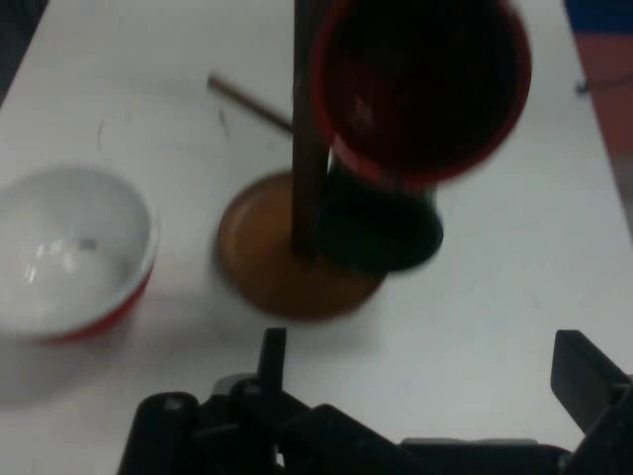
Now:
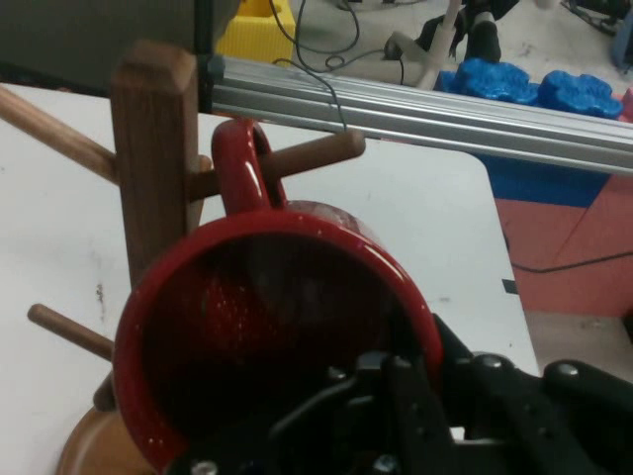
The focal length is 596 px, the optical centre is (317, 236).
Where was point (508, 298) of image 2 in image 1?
[579, 100]
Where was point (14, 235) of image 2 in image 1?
[143, 76]
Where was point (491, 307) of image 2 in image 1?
[563, 111]
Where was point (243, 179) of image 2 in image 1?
out of view
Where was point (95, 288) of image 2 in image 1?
[217, 114]
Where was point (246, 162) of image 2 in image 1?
out of view
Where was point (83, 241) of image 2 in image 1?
[200, 79]
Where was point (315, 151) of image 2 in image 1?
out of view
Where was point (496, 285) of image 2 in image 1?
[567, 93]
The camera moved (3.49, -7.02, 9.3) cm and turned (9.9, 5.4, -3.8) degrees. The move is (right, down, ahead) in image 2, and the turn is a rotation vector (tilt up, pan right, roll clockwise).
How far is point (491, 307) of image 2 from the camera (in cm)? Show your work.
In image 1: (563, 111)
Lens distortion: small
Without the rotation = (563, 111) rotated by (-9.9, -5.4, 3.8) degrees = (500, 232)
Disparity in y = 232 − 307 = -75 px
Pixels from centre = 232 − 236 = -4 px
Depth = (focal length × move down − pixels from centre × move ahead) ÷ disparity = (596 × (-7.02) − (-4) × 9.3) ÷ (-75) = (-4183.92 − (-37.2)) ÷ (-75) = -4146.72 ÷ (-75) = 55.3 cm
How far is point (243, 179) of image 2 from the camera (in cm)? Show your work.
In image 1: out of view, so can't triangulate
Depth by eye ≈ 16.6 cm
